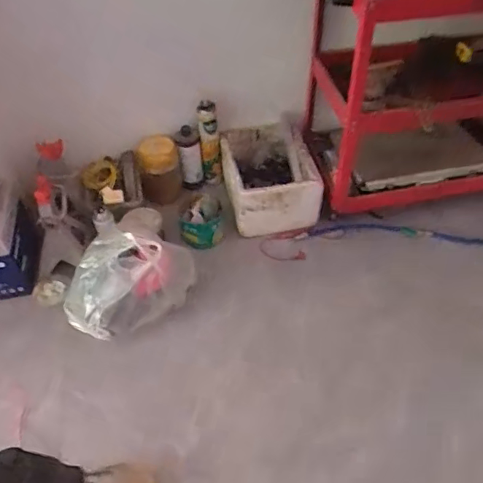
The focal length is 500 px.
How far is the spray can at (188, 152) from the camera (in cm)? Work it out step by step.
Endpoints: (184, 125), (197, 187)
Real size ~ 20.9 cm
Size in the image = sqrt((197 - 184)**2 + (187 - 125)**2) = 63 px
Depth = focal length * real size / size in the image = 500 * 20.9 / 63 = 165.9 cm
